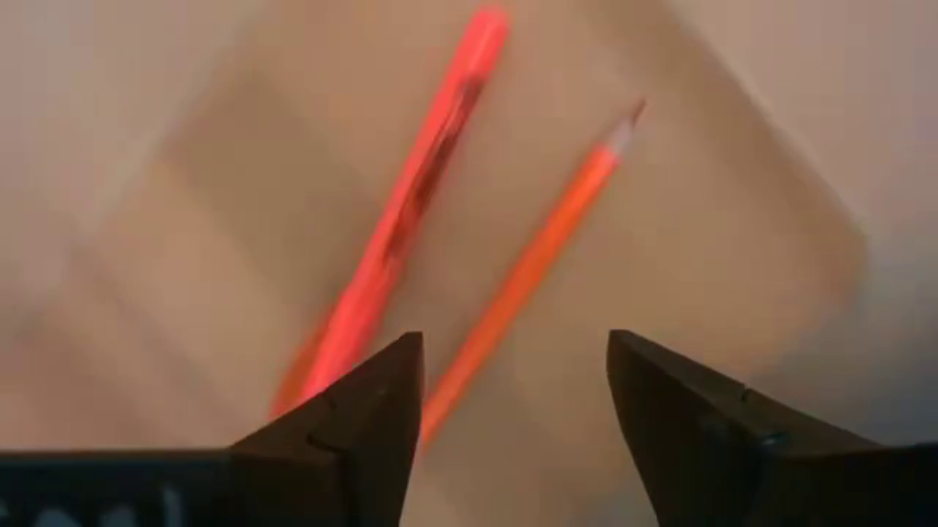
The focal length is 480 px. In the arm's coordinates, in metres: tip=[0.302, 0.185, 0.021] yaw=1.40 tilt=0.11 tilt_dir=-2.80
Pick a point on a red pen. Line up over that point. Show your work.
Red pen: pixel (411, 191)
Spot straight below the gripper: (511, 307)
Gap right in the image ≈ -0.027 m
Gap up in the image ≈ 0.033 m
Image right, in the arm's axes = (cos(yaw), sin(yaw)) = (cos(1.40), sin(1.40)) = (0.170, 0.985)
Image up, in the arm's axes = (-sin(yaw), cos(yaw)) = (-0.985, 0.170)
Move = gap right × image right + gap up × image up = -0.027 × (0.170, 0.985) + 0.033 × (-0.985, 0.170) = (-0.037, -0.021) m
Goal = tip + move = (0.302, 0.185) + (-0.037, -0.021) = (0.265, 0.164) m
Length of the move = √((-0.037)² + (-0.021)²) = 0.043 m
Lined up already (within 0.02 m)? 0.043 ≥ 0.02, so no
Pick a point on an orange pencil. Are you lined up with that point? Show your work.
Orange pencil: pixel (535, 264)
Spot straight below the gripper: (511, 307)
Gap right in the image ≈ 0.007 m
Gap up in the image ≈ 0.013 m
Image right, in the arm's axes = (cos(yaw), sin(yaw)) = (cos(1.40), sin(1.40)) = (0.170, 0.985)
Image up, in the arm's axes = (-sin(yaw), cos(yaw)) = (-0.985, 0.170)
Move = gap right × image right + gap up × image up = 0.007 × (0.170, 0.985) + 0.013 × (-0.985, 0.170) = (-0.012, 0.009) m
Goal = tip + move = (0.302, 0.185) + (-0.012, 0.009) = (0.290, 0.194) m
Length of the move = √((-0.012)² + 0.009²) = 0.015 m
Lined up (within 0.02 m)? 0.015 < 0.02, so yes
